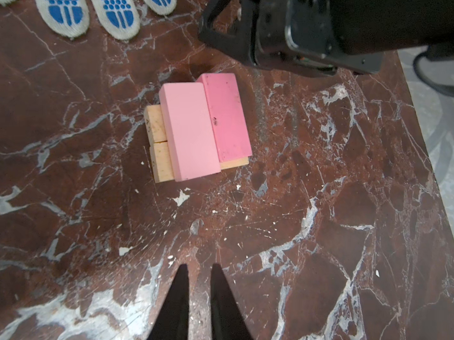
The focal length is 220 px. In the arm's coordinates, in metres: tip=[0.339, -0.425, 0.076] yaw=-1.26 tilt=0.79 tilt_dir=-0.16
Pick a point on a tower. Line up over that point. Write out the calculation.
Tower: pixel (192, 134)
Where the gripper would land: (159, 250)
Error right in the picture ≈ 0.011 m
Error up in the picture ≈ 0.071 m
Picture right, in the arm's axes = (cos(yaw), sin(yaw)) = (cos(-1.26), sin(-1.26)) = (0.306, -0.952)
Picture up, in the arm's axes = (-sin(yaw), cos(yaw)) = (0.952, 0.306)
Move = error right * picture right + error up * picture up = 0.011 * (0.306, -0.952) + 0.071 * (0.952, 0.306) = (0.071, 0.011) m
Goal = tip + move = (0.339, -0.425) + (0.071, 0.011) = (0.410, -0.414) m
Distance to move = sqrt(0.071^2 + 0.011^2) = 0.072 m
Lined up already (within 0.02 m)? 0.072 >= 0.02, so no
